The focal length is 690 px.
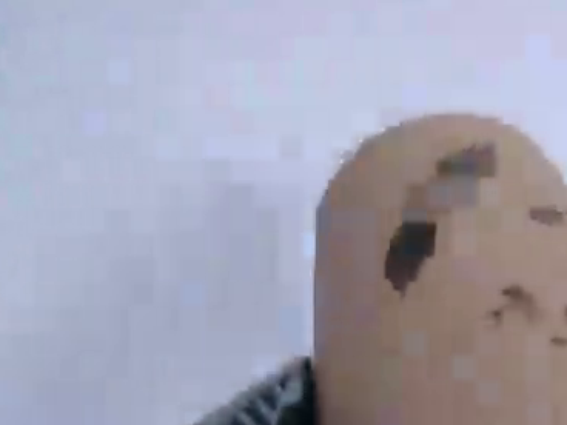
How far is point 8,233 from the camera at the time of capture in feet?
1.267

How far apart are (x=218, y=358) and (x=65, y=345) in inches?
3.24

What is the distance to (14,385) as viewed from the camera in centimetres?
35.1

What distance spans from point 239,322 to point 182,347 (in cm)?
3.0

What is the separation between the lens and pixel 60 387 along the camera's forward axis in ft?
1.121

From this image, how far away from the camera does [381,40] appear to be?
0.341 meters

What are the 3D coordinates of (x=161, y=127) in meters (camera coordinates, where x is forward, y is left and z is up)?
(0.373, 0.063, 0.044)

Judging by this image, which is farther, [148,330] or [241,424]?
[148,330]

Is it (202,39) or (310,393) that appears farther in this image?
(202,39)

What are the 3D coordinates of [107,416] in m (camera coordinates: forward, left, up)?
(0.328, 0.081, -0.095)

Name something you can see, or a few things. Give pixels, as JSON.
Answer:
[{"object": "brown paper cup", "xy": [523, 351]}]

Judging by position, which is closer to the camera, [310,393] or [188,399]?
[310,393]

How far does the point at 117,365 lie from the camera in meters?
0.335

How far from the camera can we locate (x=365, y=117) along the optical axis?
330mm

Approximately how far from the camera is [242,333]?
1.038 ft

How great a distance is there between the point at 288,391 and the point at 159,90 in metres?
0.284

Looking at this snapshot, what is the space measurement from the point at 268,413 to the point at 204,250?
0.744 feet

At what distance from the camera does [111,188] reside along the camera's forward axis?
0.371m
